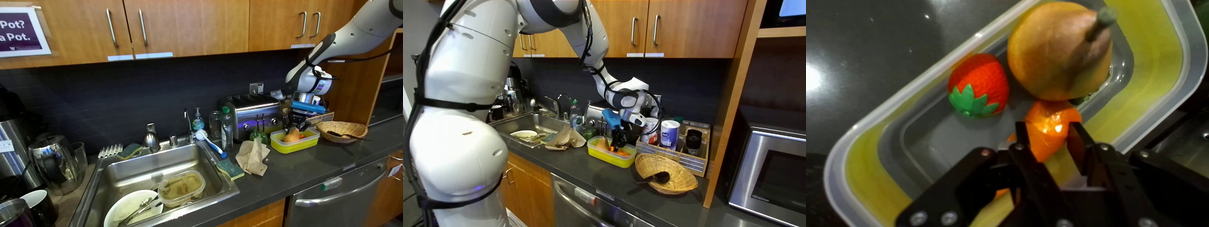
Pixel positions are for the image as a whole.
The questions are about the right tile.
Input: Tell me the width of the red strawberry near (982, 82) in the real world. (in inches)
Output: 1.6in
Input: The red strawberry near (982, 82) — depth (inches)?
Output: 5.9in
